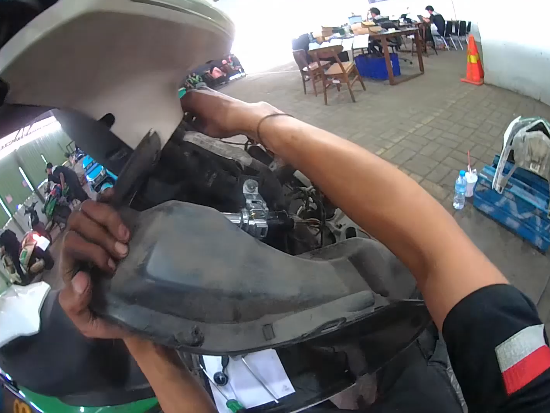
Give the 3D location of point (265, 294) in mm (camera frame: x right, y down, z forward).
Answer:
(-8, 74, 191)

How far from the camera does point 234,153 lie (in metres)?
0.276

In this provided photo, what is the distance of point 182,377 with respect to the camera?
226mm

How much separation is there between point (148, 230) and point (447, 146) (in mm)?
1881

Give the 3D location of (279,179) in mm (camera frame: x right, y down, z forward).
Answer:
(6, -38, 336)

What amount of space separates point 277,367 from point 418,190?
19.54 inches

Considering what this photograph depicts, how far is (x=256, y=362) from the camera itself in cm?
49.2

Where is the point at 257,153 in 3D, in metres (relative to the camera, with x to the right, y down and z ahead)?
(-0.027, -0.079, 0.353)

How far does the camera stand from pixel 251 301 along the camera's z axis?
0.615 feet

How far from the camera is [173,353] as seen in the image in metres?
0.221

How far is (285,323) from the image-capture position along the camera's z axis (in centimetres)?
19.0

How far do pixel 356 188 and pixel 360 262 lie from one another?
3.72 inches

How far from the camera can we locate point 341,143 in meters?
0.229

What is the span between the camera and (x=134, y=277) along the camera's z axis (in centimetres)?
15.8

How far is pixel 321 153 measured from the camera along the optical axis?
22.9 cm

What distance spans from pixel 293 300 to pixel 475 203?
1.258 m
